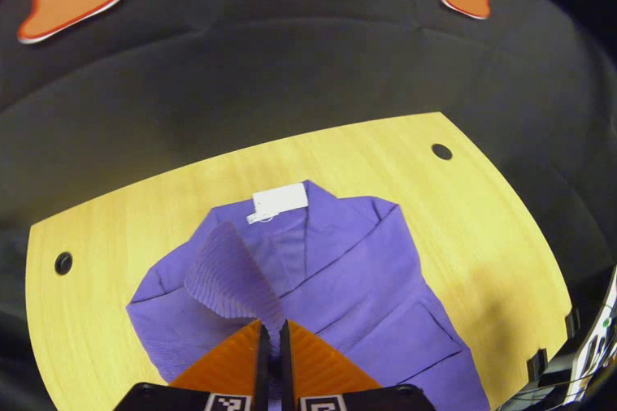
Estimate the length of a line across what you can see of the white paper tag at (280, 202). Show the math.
Physical size ≈ 9.1 cm
Edge pixels: (254, 208), (307, 196)
Size in the image = √((307 − 254)² + (208 − 196)²) = 54 px
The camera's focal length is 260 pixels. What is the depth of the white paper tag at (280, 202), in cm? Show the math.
Distance = focal length × physical size ÷ size in the image = 260 × 9.1 ÷ 54 = 43.8 cm
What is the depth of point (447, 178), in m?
0.448
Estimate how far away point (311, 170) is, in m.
0.472
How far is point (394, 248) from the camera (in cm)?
36.3
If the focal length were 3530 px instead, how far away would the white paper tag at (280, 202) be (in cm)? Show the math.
Distance = focal length × physical size ÷ size in the image = 3530 × 9.1 ÷ 54 = 594.9 cm
